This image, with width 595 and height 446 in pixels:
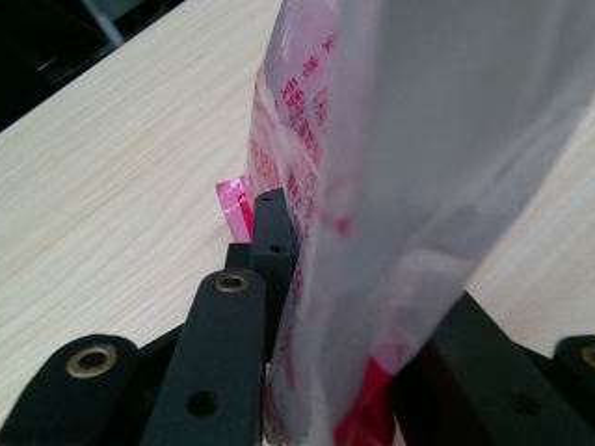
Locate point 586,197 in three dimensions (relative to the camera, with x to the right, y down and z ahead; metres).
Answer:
(0.121, -0.011, 0.174)

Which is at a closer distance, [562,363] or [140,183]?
[562,363]

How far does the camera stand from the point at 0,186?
322 millimetres

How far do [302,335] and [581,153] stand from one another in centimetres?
17.9

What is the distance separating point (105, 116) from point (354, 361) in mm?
336

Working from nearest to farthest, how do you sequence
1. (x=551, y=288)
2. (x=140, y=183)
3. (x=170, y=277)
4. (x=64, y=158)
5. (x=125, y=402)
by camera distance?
1. (x=125, y=402)
2. (x=551, y=288)
3. (x=170, y=277)
4. (x=140, y=183)
5. (x=64, y=158)

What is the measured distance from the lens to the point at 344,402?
6.9cm

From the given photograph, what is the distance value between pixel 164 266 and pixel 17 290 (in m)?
0.108

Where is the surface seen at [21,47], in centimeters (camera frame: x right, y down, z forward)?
(-117.0, -74.5, 164.8)

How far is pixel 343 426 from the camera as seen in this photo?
0.070m

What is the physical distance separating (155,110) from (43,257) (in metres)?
0.135

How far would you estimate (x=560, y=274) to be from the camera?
0.160 metres

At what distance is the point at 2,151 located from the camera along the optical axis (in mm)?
355

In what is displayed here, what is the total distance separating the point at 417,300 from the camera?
0.213 feet

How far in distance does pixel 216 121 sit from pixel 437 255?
0.242 meters

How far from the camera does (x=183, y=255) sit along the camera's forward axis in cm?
22.3

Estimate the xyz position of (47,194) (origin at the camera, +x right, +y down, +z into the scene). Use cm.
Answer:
(-18.9, -2.2, 29.5)

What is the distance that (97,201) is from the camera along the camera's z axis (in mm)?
272

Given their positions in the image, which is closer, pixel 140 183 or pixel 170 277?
pixel 170 277

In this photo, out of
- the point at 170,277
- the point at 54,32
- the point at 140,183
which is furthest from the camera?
the point at 54,32

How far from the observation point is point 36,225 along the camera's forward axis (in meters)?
0.279

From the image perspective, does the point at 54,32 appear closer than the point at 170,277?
No

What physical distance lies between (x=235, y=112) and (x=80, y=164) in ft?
0.425
